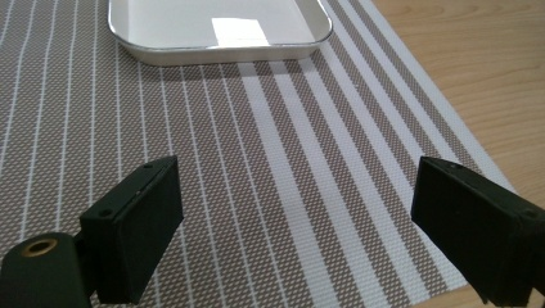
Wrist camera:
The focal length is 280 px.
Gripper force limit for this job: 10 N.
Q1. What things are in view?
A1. Tray, striped mat, table, black gripper

Q2. the white tray located at 219,30 further from lens than the spot at pixel 210,243
A2. Yes.

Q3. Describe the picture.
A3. A white tray sits on a striped woven mat on a wooden-looking table, with black gripper fingers at both sides.

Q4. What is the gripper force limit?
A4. The gripper force limit is 10 N.

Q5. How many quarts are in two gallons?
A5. There are 8 quarts in two gallons.

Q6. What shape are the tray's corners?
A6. The tray's corners are rounded.

